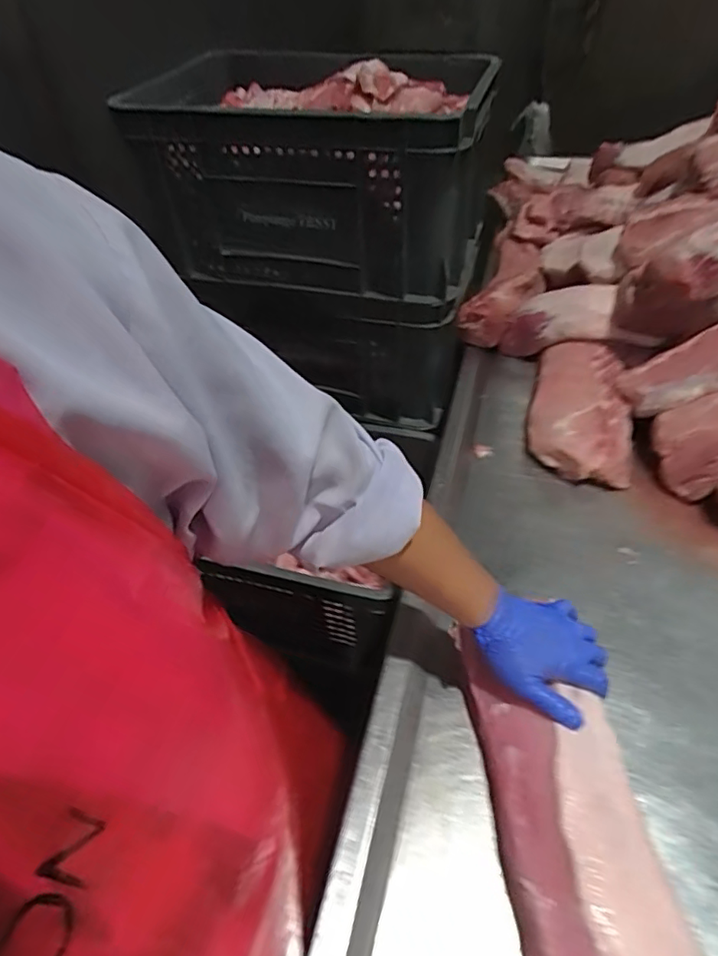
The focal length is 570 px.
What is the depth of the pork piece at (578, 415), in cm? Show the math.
Edges: (578, 341), (578, 482)
Actual size: about 22.3 cm
Size in the image = 482 - 341 = 141 px
Depth = focal length * actual size / size in the image = 570 * 22.3 / 141 = 90.1 cm
